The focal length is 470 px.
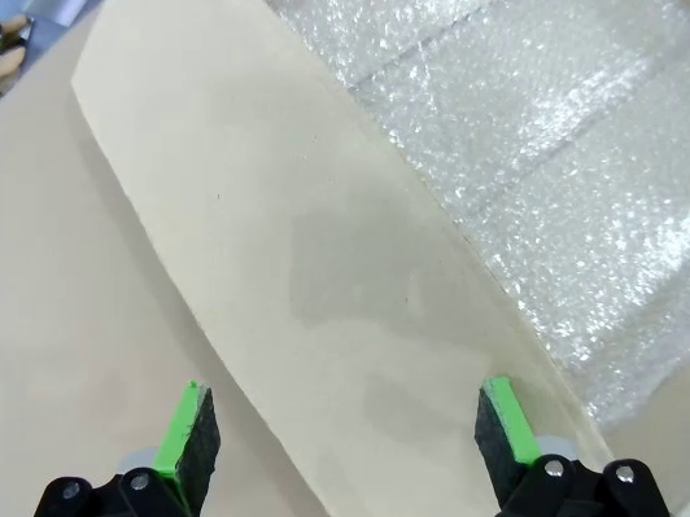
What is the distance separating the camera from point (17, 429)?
0.856 ft

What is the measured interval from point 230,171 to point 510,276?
140mm

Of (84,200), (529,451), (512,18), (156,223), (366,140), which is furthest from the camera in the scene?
(84,200)

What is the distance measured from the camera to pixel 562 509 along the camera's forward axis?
3.46 inches

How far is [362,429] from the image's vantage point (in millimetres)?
171

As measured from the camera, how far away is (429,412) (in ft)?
0.507

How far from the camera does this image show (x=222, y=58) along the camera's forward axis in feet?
0.565

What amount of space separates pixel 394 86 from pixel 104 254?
0.199m

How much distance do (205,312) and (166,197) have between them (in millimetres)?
57

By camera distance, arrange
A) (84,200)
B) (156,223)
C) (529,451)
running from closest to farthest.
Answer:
(529,451) → (156,223) → (84,200)

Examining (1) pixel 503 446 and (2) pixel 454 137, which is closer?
(1) pixel 503 446

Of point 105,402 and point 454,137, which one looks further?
point 105,402

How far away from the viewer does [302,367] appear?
0.181m

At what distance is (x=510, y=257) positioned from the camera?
223mm

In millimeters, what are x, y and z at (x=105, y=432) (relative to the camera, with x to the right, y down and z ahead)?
(-148, 109, 253)

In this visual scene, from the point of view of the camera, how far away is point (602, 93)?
0.744 feet

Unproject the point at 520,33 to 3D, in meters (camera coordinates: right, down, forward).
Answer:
(0.102, -0.129, 0.236)

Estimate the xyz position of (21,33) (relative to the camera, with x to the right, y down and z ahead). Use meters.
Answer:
(-1.288, -0.916, 1.412)

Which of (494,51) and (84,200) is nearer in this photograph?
(494,51)

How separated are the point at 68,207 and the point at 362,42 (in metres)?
0.214

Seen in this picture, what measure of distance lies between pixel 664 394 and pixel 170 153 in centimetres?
27.9

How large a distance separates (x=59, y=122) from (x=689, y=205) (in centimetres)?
40.8

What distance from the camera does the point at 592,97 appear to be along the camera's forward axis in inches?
8.94
